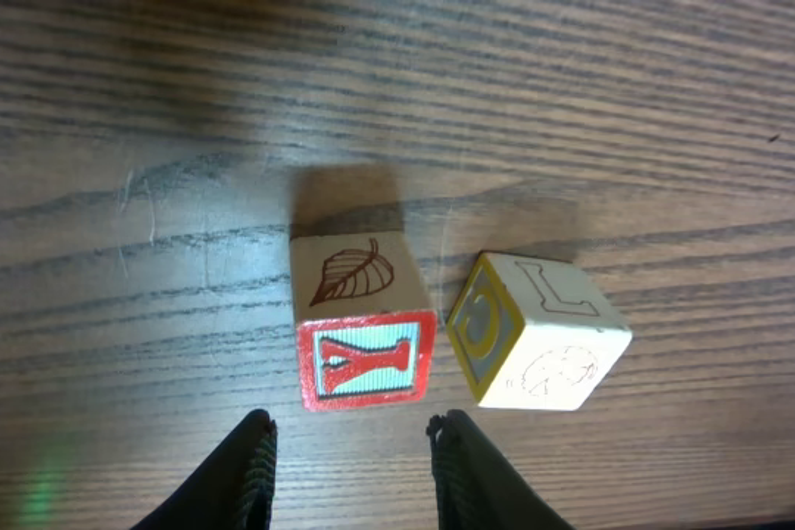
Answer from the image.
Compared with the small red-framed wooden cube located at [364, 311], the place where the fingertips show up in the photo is lower.
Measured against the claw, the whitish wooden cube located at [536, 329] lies right.
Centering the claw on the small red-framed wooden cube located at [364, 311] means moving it 4 millimetres right and 21 millimetres up.
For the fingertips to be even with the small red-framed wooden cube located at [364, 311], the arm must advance 13 millimetres.
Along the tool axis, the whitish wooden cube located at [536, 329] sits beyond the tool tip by 20 millimetres.
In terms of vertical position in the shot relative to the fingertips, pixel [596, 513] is further down.
